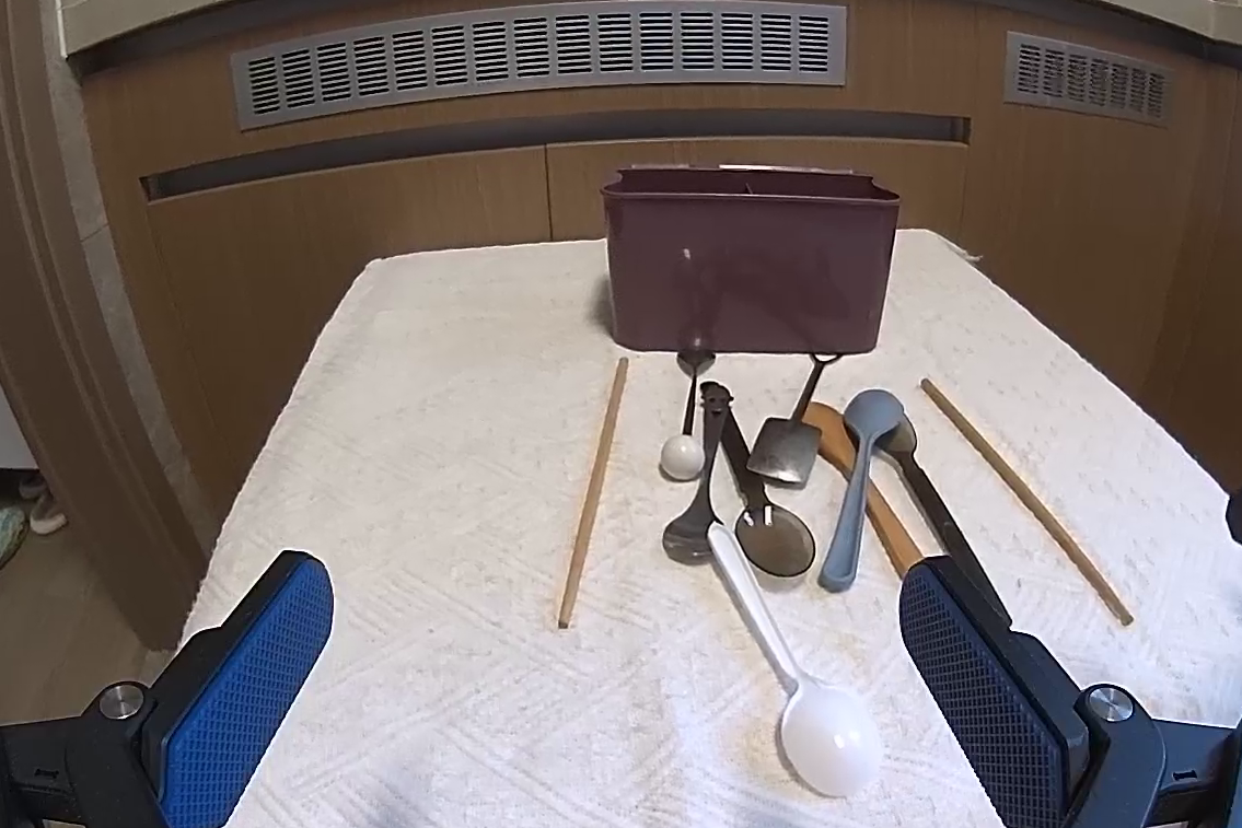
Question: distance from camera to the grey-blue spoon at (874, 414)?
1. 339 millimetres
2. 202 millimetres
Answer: 1. 339 millimetres

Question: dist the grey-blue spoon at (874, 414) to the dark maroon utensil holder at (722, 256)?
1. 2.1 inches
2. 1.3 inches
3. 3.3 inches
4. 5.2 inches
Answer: 4. 5.2 inches

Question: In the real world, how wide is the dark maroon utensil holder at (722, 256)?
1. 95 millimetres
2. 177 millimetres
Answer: 2. 177 millimetres

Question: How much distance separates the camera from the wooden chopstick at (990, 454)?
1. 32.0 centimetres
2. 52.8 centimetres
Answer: 1. 32.0 centimetres

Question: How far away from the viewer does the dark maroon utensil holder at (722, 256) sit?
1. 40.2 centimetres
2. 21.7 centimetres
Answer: 1. 40.2 centimetres

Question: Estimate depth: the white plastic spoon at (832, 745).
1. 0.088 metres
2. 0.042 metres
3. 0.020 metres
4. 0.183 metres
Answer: 4. 0.183 metres

